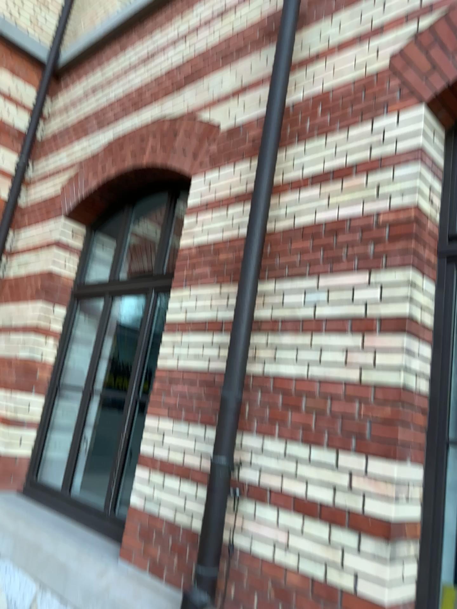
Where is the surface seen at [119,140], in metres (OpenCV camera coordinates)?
(-0.94, -1.37, 4.38)

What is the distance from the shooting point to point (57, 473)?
14.1ft

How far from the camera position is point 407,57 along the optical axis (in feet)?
8.03

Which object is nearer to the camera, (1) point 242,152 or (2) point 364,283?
(2) point 364,283

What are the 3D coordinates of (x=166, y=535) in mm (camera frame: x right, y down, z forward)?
(-314, 1219, 2588)

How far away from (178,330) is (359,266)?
1210 millimetres

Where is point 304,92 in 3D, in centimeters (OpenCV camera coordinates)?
(44, -117, 287)

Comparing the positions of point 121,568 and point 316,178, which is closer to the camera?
point 316,178

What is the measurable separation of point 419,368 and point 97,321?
9.72ft

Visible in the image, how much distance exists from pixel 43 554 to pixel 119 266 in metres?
2.21

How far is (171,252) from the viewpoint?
3783 mm

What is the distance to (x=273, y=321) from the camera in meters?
2.53

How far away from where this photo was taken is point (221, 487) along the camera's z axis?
2.35m

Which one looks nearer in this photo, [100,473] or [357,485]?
[357,485]

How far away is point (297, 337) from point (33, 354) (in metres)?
2.90

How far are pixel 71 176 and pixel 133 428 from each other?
2627 mm

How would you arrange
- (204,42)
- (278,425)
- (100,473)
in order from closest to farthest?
(278,425)
(204,42)
(100,473)

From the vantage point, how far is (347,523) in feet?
6.41

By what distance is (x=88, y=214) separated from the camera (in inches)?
178

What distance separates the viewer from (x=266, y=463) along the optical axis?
2.30 meters

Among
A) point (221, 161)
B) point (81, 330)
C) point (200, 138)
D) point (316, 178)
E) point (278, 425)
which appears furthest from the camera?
point (81, 330)

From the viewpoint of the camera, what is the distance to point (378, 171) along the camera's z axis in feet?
7.82

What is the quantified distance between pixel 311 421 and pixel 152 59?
12.0ft
